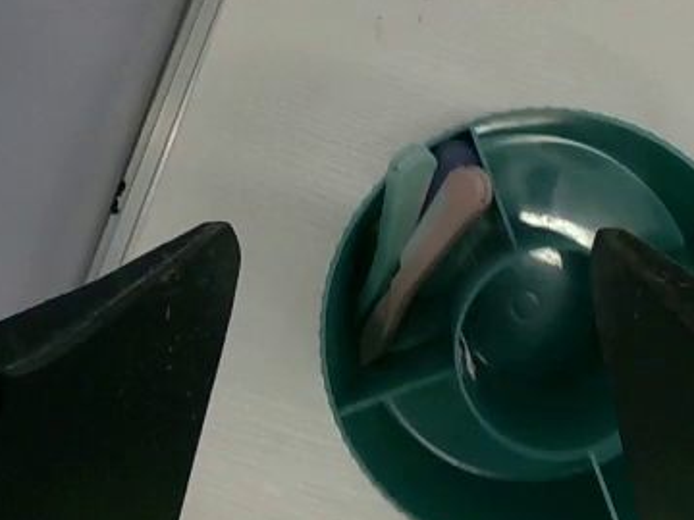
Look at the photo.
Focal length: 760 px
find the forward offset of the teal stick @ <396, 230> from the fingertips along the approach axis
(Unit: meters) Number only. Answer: 0.062
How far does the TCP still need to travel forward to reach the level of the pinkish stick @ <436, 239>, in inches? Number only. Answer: 2.3
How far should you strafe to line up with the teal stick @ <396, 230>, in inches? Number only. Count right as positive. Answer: -0.4
